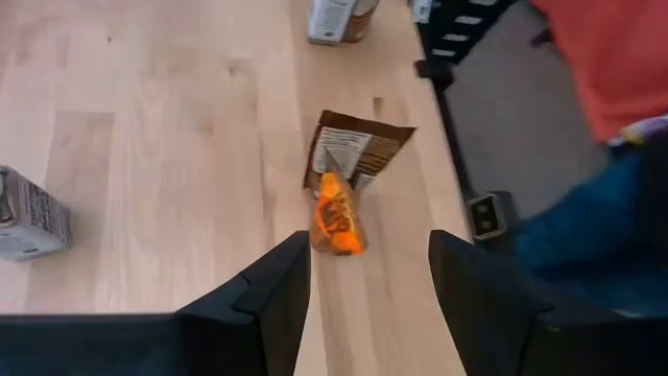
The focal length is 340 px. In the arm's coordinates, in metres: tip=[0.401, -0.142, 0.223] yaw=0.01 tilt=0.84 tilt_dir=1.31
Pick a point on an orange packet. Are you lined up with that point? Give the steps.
Orange packet: at (336, 213)
Spot straight below the gripper: (279, 316)
Error right in the image ≈ 0.035 m
Error up in the image ≈ 0.079 m
Image right, in the arm's axes = (cos(yaw), sin(yaw)) = (cos(0.01), sin(0.01)) = (1.000, 0.010)
Image up, in the arm's axes = (-sin(yaw), cos(yaw)) = (-0.010, 1.000)
Move = error right * image right + error up * image up = 0.035 * (1.000, 0.010) + 0.079 * (-0.010, 1.000) = (0.034, 0.079) m
New position = tip + move = (0.401, -0.142) + (0.034, 0.079) = (0.435, -0.063) m
Length of the move = sqrt(0.034^2 + 0.079^2) = 0.086 m
Lined up (within 0.02 m)? 0.086 >= 0.02, so no
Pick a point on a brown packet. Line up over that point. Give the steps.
Brown packet: at (355, 151)
Spot straight below the gripper: (279, 316)
Error right in the image ≈ 0.043 m
Error up in the image ≈ 0.125 m
Image right, in the arm's axes = (cos(yaw), sin(yaw)) = (cos(0.01), sin(0.01)) = (1.000, 0.010)
Image up, in the arm's axes = (-sin(yaw), cos(yaw)) = (-0.010, 1.000)
Move = error right * image right + error up * image up = 0.043 * (1.000, 0.010) + 0.125 * (-0.010, 1.000) = (0.042, 0.125) m
New position = tip + move = (0.401, -0.142) + (0.042, 0.125) = (0.443, -0.017) m
Length of the move = sqrt(0.042^2 + 0.125^2) = 0.132 m
Lined up to begin with (within 0.02 m)? 0.132 >= 0.02, so no
